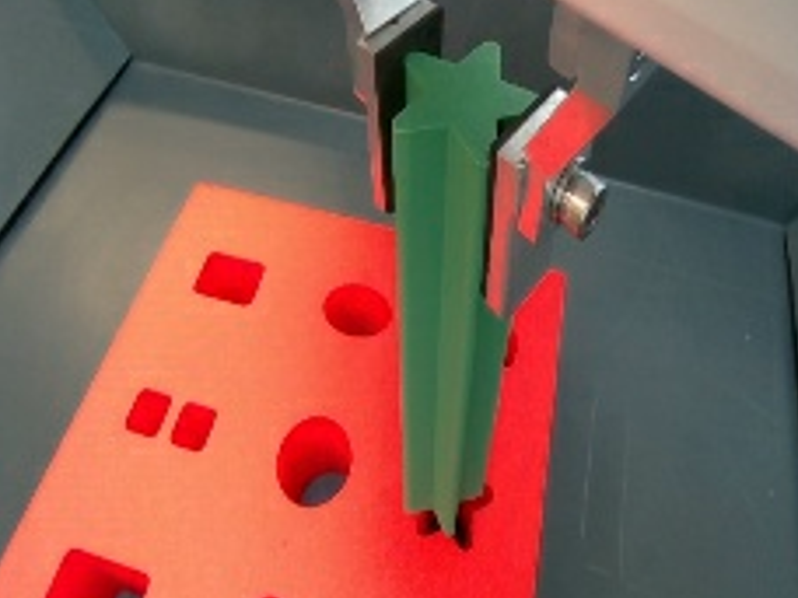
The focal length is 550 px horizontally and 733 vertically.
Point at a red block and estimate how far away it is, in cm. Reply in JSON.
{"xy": [218, 575], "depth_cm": 23.3}
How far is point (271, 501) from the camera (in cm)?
24.8
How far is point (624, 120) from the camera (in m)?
0.378
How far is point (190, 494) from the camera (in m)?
0.249
